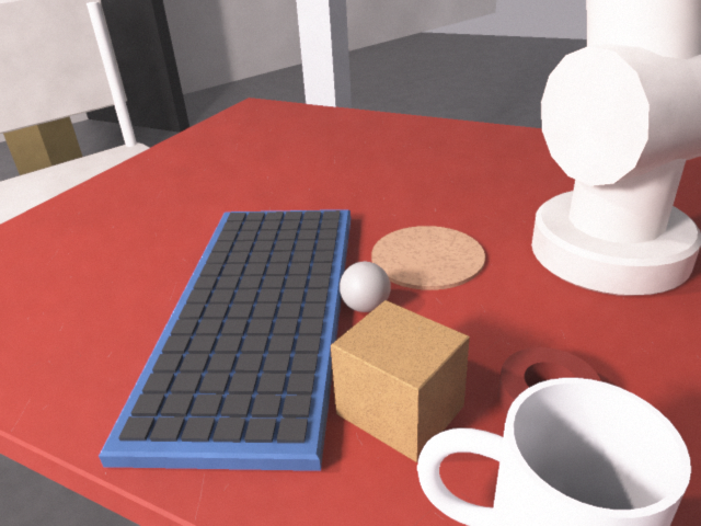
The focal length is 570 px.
Depth comparison of the surface at column 65, row 422 and the coaster at pixel column 428, row 258: the farther is the coaster at pixel column 428, row 258.
Of the mug at pixel column 574, row 457 and the ball at pixel column 365, row 286, the more distant from the viewpoint is the ball.
Relative to the camera, the keyboard at pixel column 243, row 352 sits at a depth of forty centimetres.
The Euclidean distance from the ball at pixel column 365, row 286 to the surface at column 634, row 77 measures twenty-three centimetres.
